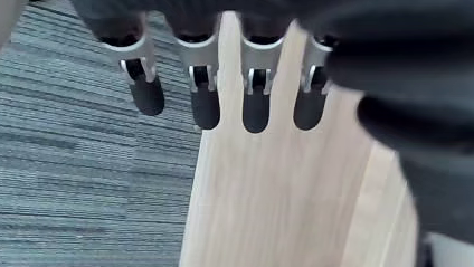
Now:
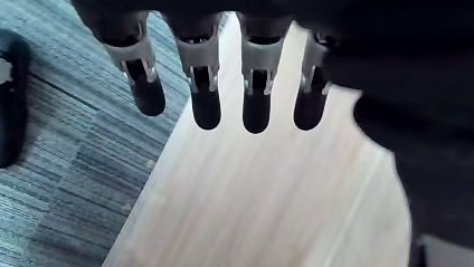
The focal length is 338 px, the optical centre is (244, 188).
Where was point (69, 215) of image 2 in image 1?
[155, 143]
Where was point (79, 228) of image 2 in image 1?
[166, 153]
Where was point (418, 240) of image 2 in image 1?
on the gripper
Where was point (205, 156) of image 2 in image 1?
hidden
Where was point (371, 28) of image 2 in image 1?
on the gripper
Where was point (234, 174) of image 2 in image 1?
[286, 66]
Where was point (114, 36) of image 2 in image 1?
on the gripper
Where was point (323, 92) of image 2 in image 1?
on the gripper
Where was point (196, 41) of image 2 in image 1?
on the gripper
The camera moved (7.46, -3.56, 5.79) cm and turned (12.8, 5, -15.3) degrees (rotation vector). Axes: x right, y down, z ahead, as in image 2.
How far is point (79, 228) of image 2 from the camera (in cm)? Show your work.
Match in image 1: (166, 153)
Lens distortion: small
With the camera's turn undone = (166, 153) rotated by (-12.8, -5, 15.3) degrees = (137, 204)
Disparity in x = 137 − 79 = 58 px
Pixels from centre = 137 − 244 = -107 px
Depth = (focal length × move right − pixels from centre × move ahead) / disparity = (338 × 7.46 − (-107) × 5.79) / 58 = (2521.48 − (-619.53)) / 58 = 3141.01 / 58 = 54.2 cm
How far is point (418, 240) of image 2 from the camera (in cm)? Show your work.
Match in image 1: it moves with the camera, so can't triangulate
Depth by eye ≈ 6.2 cm
